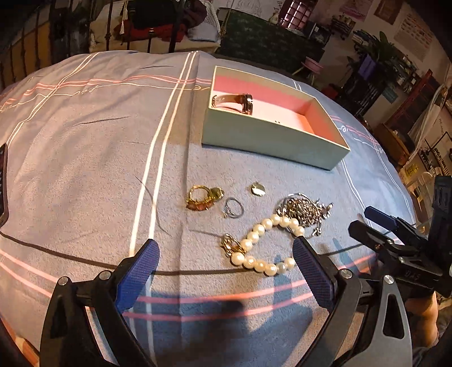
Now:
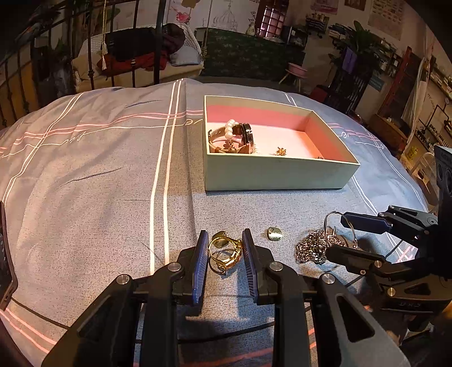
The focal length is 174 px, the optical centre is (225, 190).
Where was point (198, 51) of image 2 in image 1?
[217, 29]
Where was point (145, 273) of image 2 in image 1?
[133, 202]
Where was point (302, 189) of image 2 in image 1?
[291, 160]
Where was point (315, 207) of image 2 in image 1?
[302, 178]
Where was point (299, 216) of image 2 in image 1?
[284, 182]
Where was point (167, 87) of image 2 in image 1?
[181, 56]
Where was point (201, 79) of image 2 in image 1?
[216, 55]
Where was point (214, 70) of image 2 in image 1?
[230, 50]
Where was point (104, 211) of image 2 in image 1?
[106, 149]
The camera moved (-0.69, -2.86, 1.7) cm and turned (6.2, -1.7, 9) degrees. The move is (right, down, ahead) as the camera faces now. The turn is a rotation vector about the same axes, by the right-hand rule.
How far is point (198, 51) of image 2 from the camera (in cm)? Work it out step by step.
In image 1: (217, 29)
Lens distortion: too large to triangulate
Estimated depth ~ 117.7 cm
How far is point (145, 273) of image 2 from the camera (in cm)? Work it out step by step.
In image 1: (133, 202)
Lens distortion: too large to triangulate
Estimated depth ~ 11.5 cm
